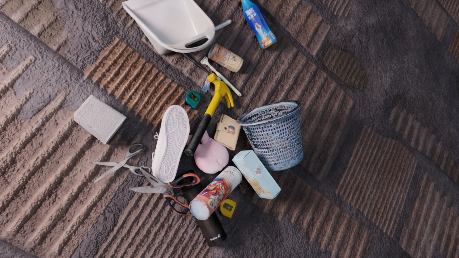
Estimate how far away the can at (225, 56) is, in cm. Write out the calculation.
Opposite edges: (210, 49), (241, 67)
True span across the view ~ 12.6 cm
Span in pixels = sqrt((241 - 210)**2 + (67 - 49)**2) = 36 px
Focal length ~ 330 px
Depth = focal length * true span / span in pixels = 330 * 12.6 / 36 = 115.5 cm
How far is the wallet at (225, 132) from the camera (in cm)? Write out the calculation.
Opposite edges: (231, 117), (224, 145)
True span across the view ~ 9.9 cm
Span in pixels = sqrt((231 - 224)**2 + (145 - 117)**2) = 29 px
Depth = focal length * true span / span in pixels = 330 * 9.9 / 29 = 112.7 cm
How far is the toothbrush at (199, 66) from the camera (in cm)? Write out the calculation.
Opposite edges: (182, 53), (220, 80)
True span across the view ~ 16.1 cm
Span in pixels = sqrt((220 - 182)**2 + (80 - 53)**2) = 47 px
Depth = focal length * true span / span in pixels = 330 * 16.1 / 47 = 113.0 cm
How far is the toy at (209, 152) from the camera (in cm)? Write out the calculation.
Opposite edges: (198, 144), (224, 167)
True span across the view ~ 11.5 cm
Span in pixels = sqrt((224 - 198)**2 + (167 - 144)**2) = 35 px
Depth = focal length * true span / span in pixels = 330 * 11.5 / 35 = 108.4 cm
